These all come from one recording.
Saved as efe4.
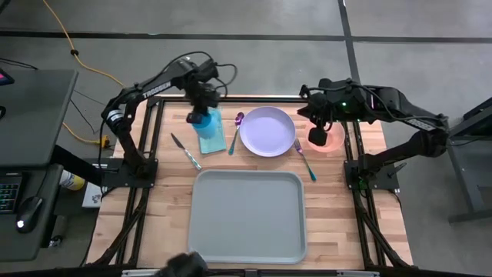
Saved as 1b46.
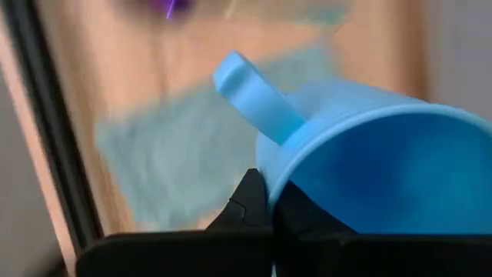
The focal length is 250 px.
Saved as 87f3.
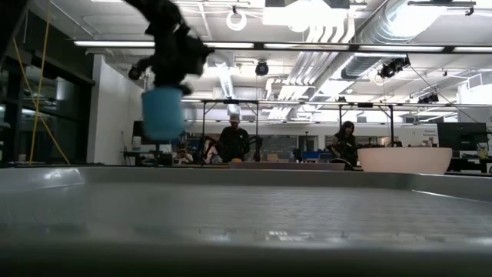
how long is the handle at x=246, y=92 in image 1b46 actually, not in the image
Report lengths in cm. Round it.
~3 centimetres

